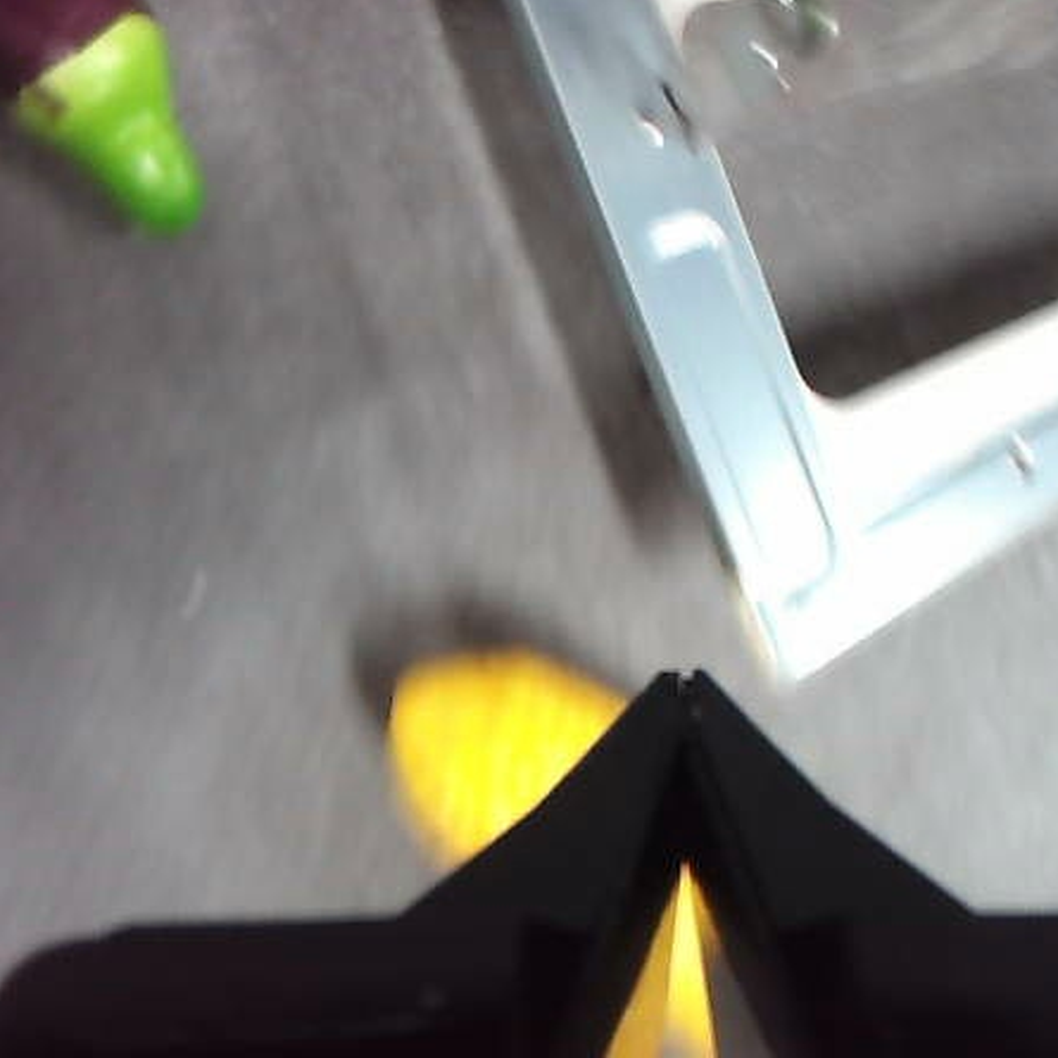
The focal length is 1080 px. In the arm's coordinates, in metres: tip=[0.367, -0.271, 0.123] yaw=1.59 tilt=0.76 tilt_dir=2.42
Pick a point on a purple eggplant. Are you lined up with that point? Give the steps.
Purple eggplant: pixel (70, 10)
Going straight down, the gripper lands at: (449, 726)
Offset right in the image ≈ -0.066 m
Offset up in the image ≈ 0.110 m
Image right, in the arm's axes = (cos(yaw), sin(yaw)) = (cos(1.59), sin(1.59)) = (-0.019, 1.000)
Image up, in the arm's axes = (-sin(yaw), cos(yaw)) = (-1.000, -0.019)
Move = offset right × image right + offset up × image up = -0.066 × (-0.019, 1.000) + 0.110 × (-1.000, -0.019) = (-0.109, -0.068) m
New position = tip + move = (0.367, -0.271) + (-0.109, -0.068) = (0.258, -0.339) m
Distance to move = √((-0.109)² + (-0.068)²) = 0.128 m
Lined up (within 0.02 m)? 0.128 ≥ 0.02, so no
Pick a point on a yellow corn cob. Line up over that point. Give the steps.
Yellow corn cob: pixel (488, 740)
Going straight down, the gripper lands at: (449, 726)
Offset right in the image ≈ 0.007 m
Offset up in the image ≈ -0.003 m
Image right, in the arm's axes = (cos(yaw), sin(yaw)) = (cos(1.59), sin(1.59)) = (-0.019, 1.000)
Image up, in the arm's axes = (-sin(yaw), cos(yaw)) = (-1.000, -0.019)
Move = offset right × image right + offset up × image up = 0.007 × (-0.019, 1.000) + (-0.003) × (-1.000, -0.019) = (0.003, 0.007) m
New position = tip + move = (0.367, -0.271) + (0.003, 0.007) = (0.370, -0.264) m
Distance to move = √(0.003² + 0.007²) = 0.008 m
Lined up to begin with (within 0.02 m)? 0.008 < 0.02, so yes
